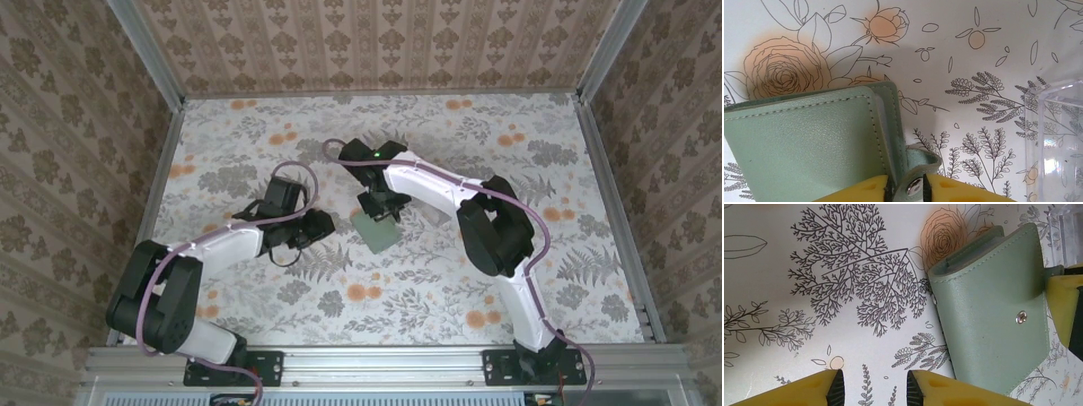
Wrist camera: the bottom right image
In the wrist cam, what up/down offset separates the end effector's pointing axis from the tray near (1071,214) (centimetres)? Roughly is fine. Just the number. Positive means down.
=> -2
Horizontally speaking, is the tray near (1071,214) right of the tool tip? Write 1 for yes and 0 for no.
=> 1
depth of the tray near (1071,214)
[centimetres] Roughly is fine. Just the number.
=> 24
